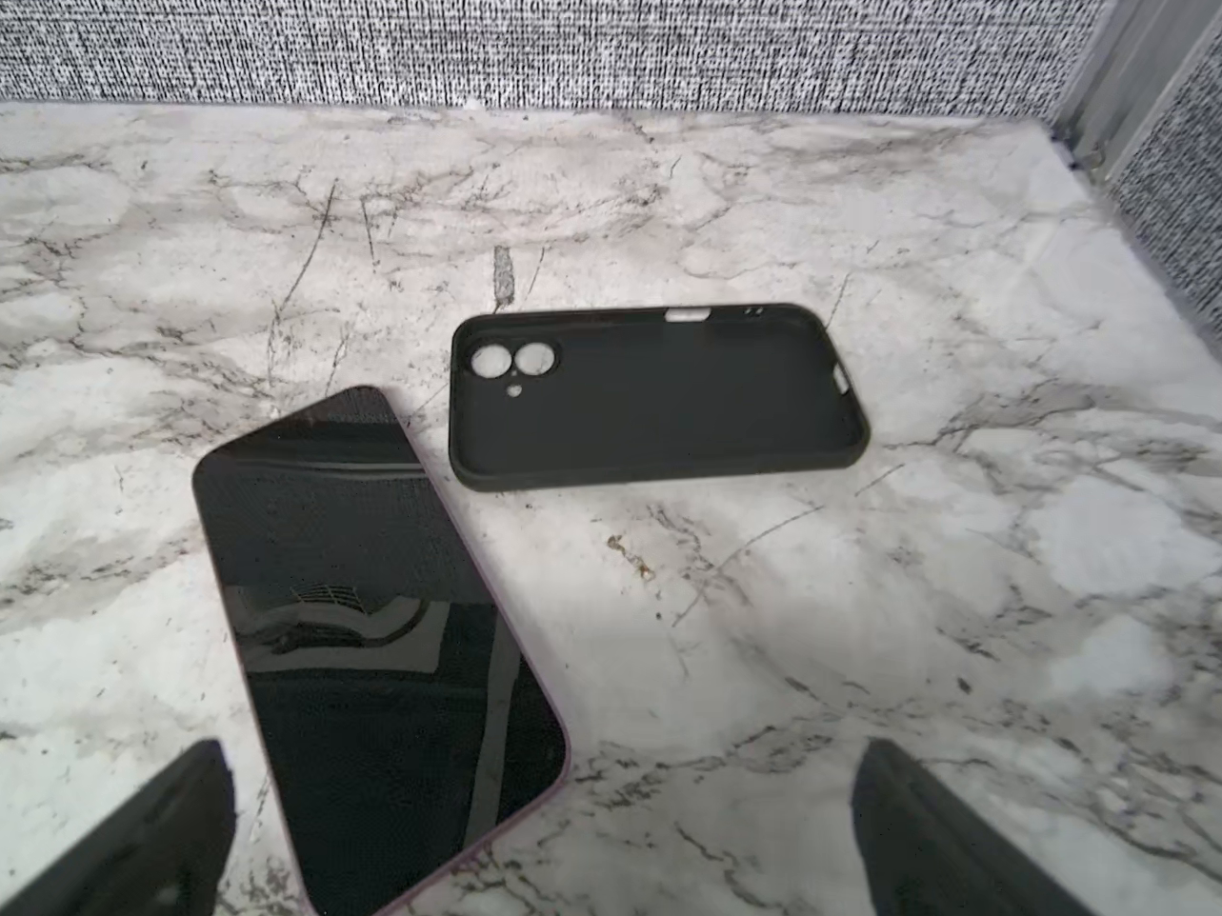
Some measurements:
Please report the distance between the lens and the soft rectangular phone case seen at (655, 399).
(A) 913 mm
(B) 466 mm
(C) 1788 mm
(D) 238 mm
D

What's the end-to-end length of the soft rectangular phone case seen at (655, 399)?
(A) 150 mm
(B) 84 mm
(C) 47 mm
A

